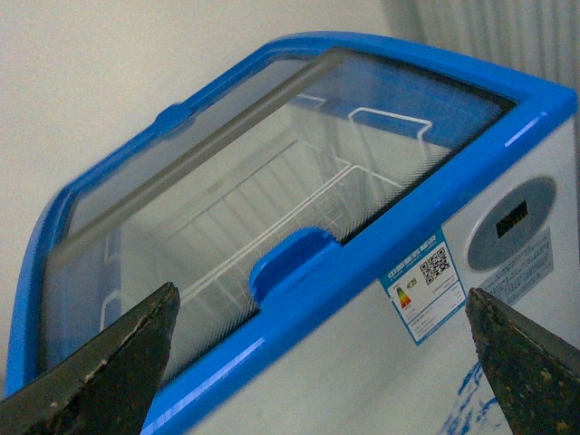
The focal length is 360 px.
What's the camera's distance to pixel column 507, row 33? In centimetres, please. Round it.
62 cm
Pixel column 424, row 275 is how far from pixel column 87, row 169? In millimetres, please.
655 mm
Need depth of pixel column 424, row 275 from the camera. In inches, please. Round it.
12 in
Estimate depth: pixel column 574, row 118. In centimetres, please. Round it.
29 cm
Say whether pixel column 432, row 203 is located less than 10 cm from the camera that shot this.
No
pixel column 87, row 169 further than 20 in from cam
Yes
